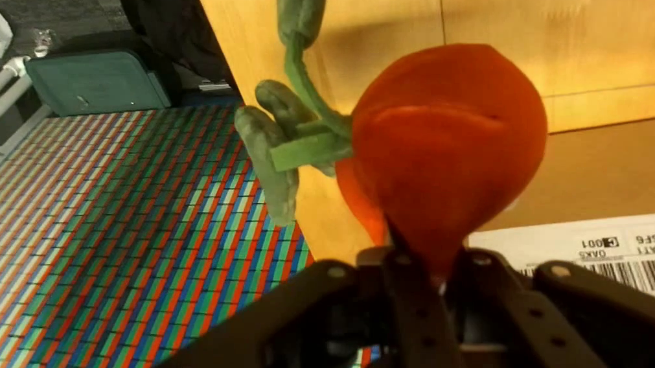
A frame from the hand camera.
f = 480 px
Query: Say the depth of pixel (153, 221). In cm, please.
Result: 103.0 cm.
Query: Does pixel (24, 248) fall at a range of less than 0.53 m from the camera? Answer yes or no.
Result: No.
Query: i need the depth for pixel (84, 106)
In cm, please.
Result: 142.8 cm.
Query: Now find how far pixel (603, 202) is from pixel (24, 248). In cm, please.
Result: 118.4 cm.
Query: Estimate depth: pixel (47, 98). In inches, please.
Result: 56.4 in.
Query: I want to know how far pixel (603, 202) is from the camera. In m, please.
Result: 0.258 m.
